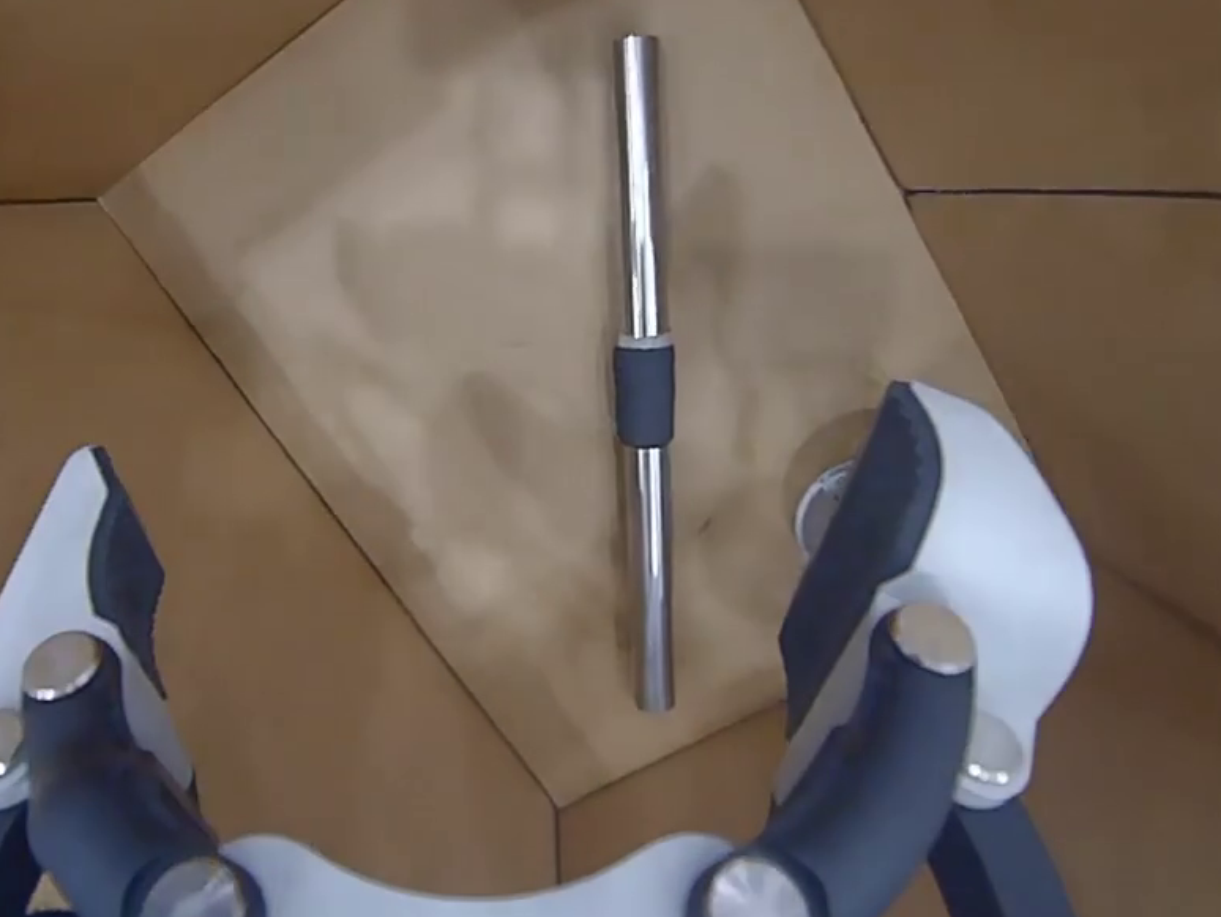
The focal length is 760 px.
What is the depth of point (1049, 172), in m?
0.163
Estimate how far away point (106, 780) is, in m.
0.069
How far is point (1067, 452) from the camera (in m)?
0.236
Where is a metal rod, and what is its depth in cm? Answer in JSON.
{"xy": [641, 191], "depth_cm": 23.2}
